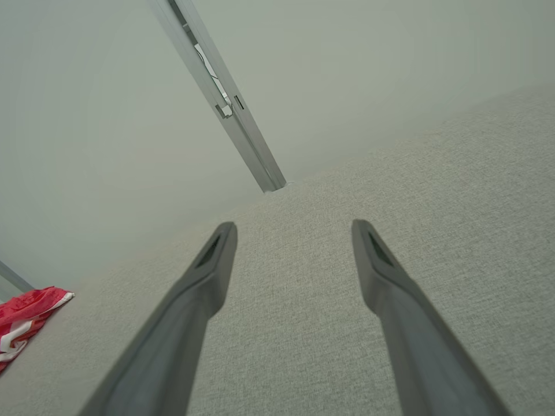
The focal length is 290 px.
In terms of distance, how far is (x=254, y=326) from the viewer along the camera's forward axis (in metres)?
0.262

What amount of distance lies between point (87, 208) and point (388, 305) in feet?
3.280

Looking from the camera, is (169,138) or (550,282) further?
(169,138)

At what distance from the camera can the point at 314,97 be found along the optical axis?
68.4 cm

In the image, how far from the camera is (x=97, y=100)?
0.700 metres

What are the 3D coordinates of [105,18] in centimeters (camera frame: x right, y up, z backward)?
(-37.5, 41.4, -61.1)

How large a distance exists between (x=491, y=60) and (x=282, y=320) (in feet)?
2.465

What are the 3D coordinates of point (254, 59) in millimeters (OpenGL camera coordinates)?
(-52, 338, -645)

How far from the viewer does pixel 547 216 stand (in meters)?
0.216

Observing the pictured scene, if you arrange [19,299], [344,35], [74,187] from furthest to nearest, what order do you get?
1. [74,187]
2. [344,35]
3. [19,299]

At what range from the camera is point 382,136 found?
2.374 feet

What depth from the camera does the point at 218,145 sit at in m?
0.753

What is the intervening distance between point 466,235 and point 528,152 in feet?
0.445

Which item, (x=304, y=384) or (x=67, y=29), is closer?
(x=304, y=384)

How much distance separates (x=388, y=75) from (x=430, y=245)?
54.4cm

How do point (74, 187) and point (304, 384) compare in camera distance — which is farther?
point (74, 187)

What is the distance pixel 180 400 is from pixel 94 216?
0.984 m

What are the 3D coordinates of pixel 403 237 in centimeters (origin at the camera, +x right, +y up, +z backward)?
(11.8, -2.8, -26.5)

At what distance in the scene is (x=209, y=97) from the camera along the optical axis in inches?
27.35

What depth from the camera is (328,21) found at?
601mm

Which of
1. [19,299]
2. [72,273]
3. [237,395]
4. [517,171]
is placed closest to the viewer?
[237,395]

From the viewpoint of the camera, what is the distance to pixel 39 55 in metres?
0.649

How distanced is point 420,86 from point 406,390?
29.48 inches
